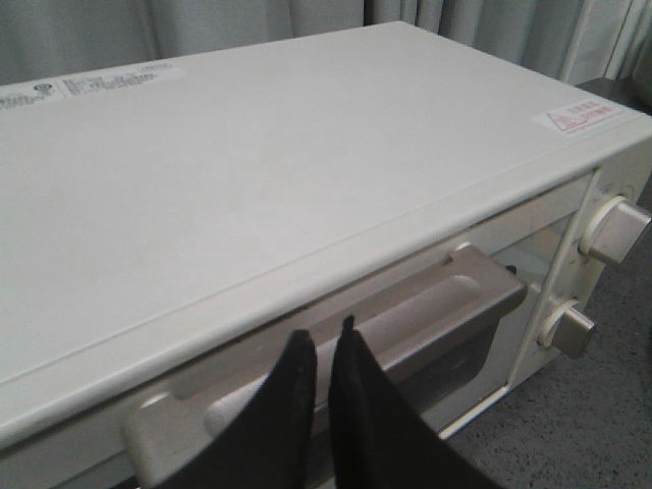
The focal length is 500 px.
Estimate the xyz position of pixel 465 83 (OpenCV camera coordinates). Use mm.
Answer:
(78, -79, 283)

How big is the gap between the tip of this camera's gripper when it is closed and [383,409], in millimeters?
38

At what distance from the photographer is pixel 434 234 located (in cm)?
17.3

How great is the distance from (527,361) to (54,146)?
27.9 centimetres

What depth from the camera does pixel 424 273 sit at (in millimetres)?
176

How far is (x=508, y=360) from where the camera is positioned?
29.5 centimetres

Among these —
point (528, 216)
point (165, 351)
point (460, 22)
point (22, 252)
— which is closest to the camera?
point (165, 351)

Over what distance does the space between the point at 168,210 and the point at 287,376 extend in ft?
0.34

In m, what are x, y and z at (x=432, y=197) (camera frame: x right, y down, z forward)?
(0.040, -0.010, 0.188)

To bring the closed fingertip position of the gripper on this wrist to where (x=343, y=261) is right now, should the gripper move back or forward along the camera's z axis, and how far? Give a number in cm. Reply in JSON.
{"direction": "forward", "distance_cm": 4.1}

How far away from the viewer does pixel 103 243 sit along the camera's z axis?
0.16 m

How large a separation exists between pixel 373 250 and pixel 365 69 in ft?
0.54

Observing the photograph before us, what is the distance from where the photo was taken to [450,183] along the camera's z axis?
19.6 centimetres

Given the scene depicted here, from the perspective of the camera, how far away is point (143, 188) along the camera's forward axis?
18.4 cm

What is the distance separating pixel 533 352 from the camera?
307 mm

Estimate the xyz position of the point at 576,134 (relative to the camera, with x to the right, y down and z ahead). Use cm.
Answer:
(11.5, -4.1, 23.4)

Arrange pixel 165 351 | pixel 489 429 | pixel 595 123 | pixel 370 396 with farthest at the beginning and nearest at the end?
pixel 489 429 → pixel 595 123 → pixel 165 351 → pixel 370 396

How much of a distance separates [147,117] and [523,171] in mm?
166

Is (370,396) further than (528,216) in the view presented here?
No

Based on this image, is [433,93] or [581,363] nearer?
[433,93]

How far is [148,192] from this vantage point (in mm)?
182

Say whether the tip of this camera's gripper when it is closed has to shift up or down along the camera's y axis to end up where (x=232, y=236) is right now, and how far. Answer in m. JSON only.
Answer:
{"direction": "up", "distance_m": 0.029}

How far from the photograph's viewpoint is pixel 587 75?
836 millimetres

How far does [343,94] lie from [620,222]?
0.15m

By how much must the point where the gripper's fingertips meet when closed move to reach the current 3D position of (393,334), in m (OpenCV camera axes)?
(0.021, 0.001, 0.040)

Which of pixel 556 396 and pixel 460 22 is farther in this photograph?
pixel 460 22

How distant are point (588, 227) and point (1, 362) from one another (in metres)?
0.25
